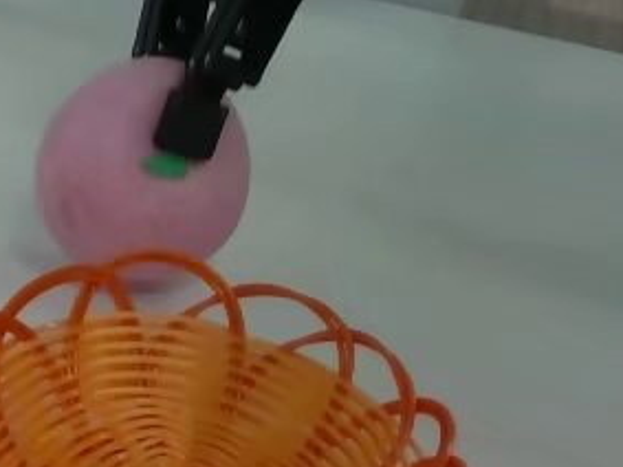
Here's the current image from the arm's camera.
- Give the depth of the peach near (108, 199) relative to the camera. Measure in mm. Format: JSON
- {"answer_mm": 392}
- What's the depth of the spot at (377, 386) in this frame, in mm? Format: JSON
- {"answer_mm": 413}
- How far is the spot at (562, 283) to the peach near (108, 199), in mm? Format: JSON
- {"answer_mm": 192}
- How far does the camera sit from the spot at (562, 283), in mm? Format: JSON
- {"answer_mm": 508}
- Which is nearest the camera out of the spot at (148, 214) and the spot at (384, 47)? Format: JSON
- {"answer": "spot at (148, 214)"}
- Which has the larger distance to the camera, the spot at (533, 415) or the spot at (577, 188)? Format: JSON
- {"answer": "spot at (577, 188)"}
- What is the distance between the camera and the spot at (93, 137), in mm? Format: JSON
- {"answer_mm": 391}
